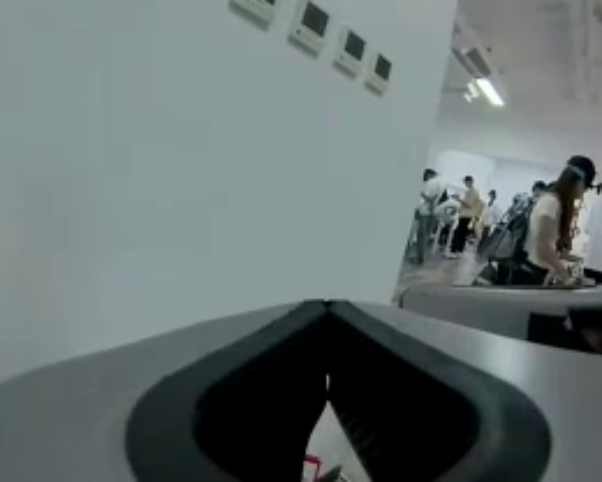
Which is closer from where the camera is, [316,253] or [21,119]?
[21,119]

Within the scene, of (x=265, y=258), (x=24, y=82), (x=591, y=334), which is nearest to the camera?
(x=591, y=334)

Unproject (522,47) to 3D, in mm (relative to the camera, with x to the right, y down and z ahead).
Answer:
(2807, -2263, 3416)

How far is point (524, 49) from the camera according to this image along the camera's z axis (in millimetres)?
3431

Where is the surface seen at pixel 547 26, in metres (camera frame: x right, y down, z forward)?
(2.763, -2.190, 2.822)

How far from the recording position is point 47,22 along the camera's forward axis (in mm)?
299

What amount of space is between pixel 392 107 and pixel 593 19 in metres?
3.67

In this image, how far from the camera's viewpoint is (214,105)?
0.50 metres

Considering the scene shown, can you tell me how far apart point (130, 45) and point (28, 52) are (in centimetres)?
12.7

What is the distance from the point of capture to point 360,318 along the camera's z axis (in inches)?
4.11

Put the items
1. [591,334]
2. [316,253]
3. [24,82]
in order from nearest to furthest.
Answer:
1. [591,334]
2. [24,82]
3. [316,253]

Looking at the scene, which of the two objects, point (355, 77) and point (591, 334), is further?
point (355, 77)

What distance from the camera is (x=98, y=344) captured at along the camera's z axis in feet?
1.65

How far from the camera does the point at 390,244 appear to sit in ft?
3.43

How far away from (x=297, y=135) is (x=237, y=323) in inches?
22.81

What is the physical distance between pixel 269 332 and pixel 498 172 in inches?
210.55

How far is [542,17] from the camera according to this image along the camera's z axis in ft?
8.85

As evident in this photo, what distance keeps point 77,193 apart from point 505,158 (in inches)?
209.26

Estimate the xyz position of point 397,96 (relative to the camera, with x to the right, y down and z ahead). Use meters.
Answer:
(0.255, -0.372, 0.841)

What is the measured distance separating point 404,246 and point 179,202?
0.80 meters

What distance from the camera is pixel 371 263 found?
0.99 metres

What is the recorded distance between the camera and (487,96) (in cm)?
408.0

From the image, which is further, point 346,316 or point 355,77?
point 355,77
